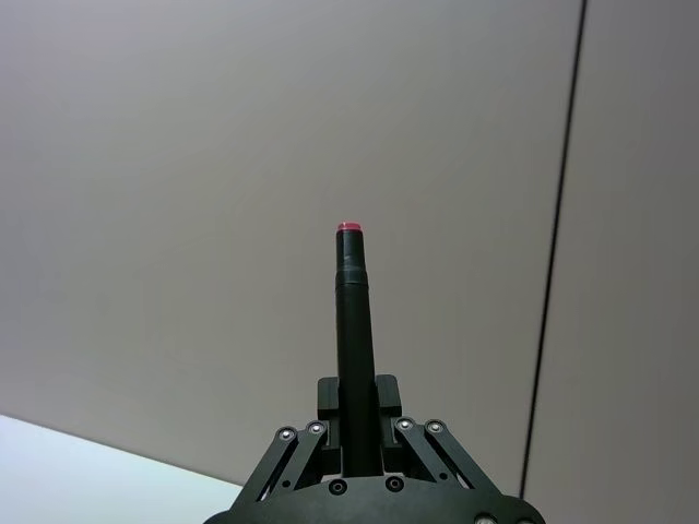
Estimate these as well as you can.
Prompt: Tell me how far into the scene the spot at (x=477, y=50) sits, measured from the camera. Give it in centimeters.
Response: 36.5 cm

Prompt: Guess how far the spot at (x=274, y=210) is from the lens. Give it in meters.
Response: 0.434 m

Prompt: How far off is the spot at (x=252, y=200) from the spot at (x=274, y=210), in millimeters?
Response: 27 mm

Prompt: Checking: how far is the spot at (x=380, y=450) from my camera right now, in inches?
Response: 5.6 in

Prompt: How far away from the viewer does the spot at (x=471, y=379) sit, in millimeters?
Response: 382 mm

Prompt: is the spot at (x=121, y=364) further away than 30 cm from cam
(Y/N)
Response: Y

